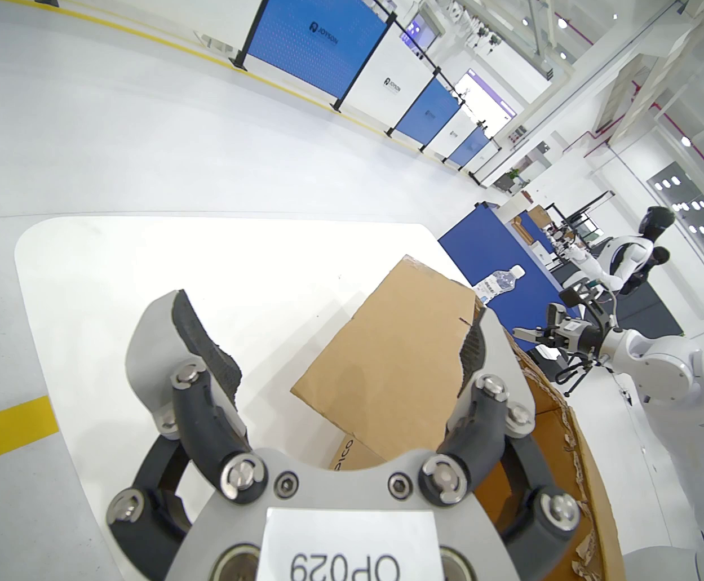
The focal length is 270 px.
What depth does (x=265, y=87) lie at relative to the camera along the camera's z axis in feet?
8.109

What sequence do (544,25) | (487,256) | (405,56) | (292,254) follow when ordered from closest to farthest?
(292,254), (487,256), (405,56), (544,25)

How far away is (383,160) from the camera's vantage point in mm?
3398

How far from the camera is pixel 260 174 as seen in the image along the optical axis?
1665 mm

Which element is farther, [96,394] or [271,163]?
[271,163]

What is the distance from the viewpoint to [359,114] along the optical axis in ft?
12.002

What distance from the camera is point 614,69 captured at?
4233 mm

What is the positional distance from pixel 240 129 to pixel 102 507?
2145mm

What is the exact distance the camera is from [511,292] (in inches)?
44.50

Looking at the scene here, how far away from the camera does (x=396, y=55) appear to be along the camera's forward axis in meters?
3.164

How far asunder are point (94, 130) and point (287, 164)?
1.115 meters

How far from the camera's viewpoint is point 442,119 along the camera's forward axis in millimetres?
4683

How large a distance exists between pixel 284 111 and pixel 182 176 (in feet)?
5.245

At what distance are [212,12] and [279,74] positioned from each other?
78.6 cm

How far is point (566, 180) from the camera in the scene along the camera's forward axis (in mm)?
5918

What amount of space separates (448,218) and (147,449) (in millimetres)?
3983

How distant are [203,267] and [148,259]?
5.8cm

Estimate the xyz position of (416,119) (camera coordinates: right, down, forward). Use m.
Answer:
(1.026, -2.725, 4.329)

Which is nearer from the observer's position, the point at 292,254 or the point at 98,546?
the point at 98,546

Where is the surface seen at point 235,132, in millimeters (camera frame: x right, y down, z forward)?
(-768, -1045, 1736)

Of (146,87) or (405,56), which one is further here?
(405,56)

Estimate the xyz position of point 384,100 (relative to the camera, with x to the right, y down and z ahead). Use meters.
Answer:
(0.436, -2.573, 3.653)

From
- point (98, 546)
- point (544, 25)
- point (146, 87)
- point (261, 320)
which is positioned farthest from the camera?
point (544, 25)
